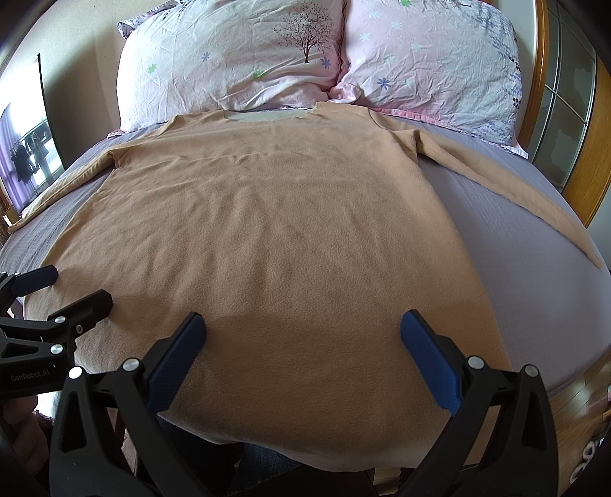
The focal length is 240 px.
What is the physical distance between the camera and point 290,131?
30.3 centimetres

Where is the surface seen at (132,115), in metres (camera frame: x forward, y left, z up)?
(0.391, 0.419, 0.329)

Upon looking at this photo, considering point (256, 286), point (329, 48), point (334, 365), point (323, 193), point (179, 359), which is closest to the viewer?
point (179, 359)

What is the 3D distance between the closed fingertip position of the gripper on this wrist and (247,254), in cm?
5.5

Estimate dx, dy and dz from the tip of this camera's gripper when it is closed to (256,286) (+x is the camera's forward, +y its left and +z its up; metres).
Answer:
(0.006, 0.029, 0.015)

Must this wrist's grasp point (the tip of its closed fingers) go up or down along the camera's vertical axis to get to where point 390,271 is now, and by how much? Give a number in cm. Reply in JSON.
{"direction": "up", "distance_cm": 2.3}

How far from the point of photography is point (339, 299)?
0.13m

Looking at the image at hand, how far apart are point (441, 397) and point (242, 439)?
0.09 m

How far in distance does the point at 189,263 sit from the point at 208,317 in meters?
0.05

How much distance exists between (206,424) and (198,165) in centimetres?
25.3

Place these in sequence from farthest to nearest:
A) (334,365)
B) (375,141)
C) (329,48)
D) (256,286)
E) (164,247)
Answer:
(329,48) → (375,141) → (164,247) → (256,286) → (334,365)

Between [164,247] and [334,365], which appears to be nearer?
[334,365]

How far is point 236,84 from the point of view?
36.1cm

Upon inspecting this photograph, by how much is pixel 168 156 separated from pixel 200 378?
0.29m

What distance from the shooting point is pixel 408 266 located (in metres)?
0.14

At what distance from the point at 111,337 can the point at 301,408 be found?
12.3cm

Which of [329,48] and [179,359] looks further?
[329,48]

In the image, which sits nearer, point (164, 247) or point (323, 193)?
point (164, 247)

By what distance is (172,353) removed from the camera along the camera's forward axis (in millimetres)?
75

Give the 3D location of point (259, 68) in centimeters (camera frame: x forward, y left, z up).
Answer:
(34.7, 8.4, 34.7)

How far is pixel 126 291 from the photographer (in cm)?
12.9

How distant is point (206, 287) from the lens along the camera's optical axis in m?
0.13

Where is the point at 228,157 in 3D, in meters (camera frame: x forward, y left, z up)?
(0.249, 0.086, 0.107)

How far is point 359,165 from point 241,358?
0.21 m

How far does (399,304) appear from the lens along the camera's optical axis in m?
0.12

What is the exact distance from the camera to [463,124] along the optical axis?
0.38 m

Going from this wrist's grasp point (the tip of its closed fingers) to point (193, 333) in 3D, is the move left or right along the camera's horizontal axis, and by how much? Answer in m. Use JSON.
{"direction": "left", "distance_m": 0.052}
